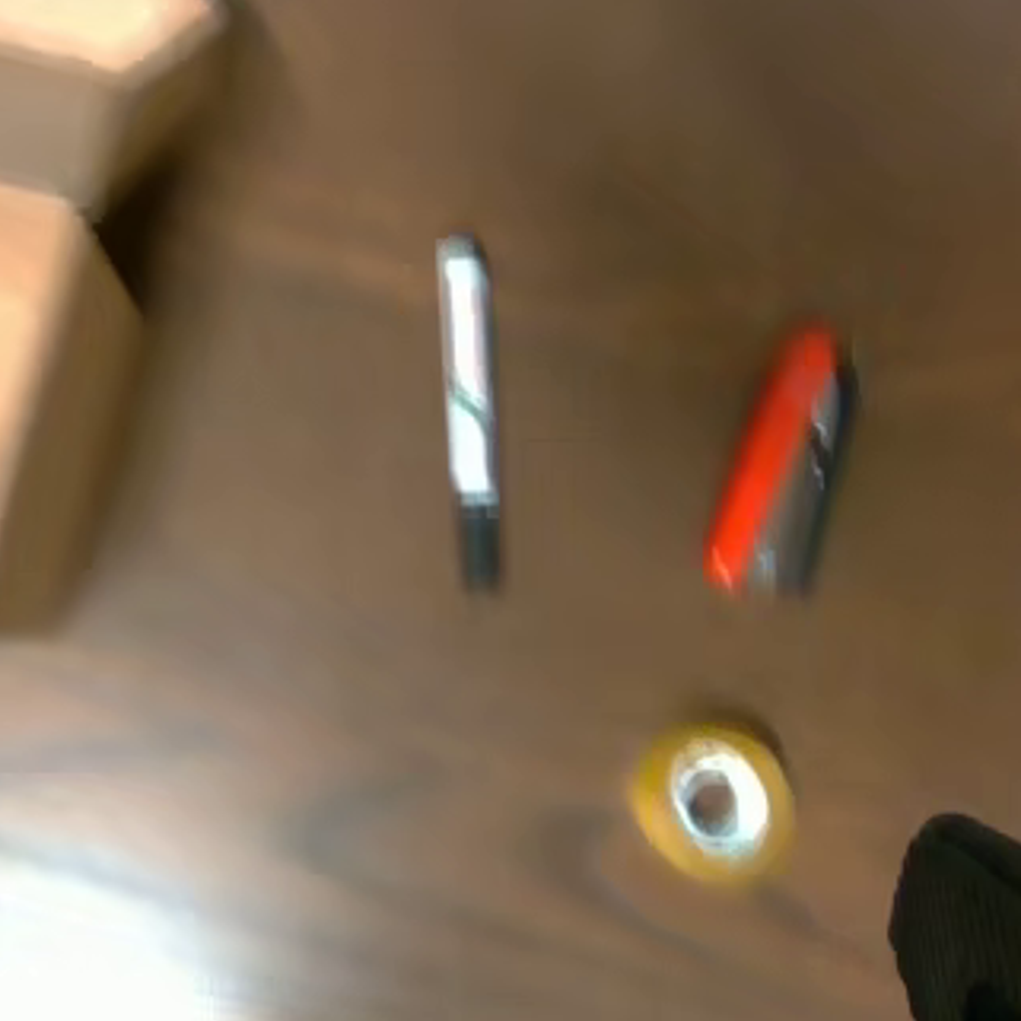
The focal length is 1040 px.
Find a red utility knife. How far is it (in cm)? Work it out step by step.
Location: (790, 453)
Opposite edges: (751, 589), (821, 328)
Size in the image = √((821 − 751)² + (589 − 328)²) = 270 px
Actual size ≈ 10.8 cm
Distance from the camera = focal length × actual size / size in the image = 1040 × 10.8 / 270 = 41.6 cm
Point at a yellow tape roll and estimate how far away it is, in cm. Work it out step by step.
Location: (710, 796)
Opposite edges: (656, 742), (776, 861)
Size in the image = √((776 − 656)² + (861 − 742)²) = 169 px
Actual size ≈ 6.6 cm
Distance from the camera = focal length × actual size / size in the image = 1040 × 6.6 / 169 = 40.6 cm
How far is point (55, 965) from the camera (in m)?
0.38
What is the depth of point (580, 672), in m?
0.40
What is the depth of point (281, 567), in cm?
39.8
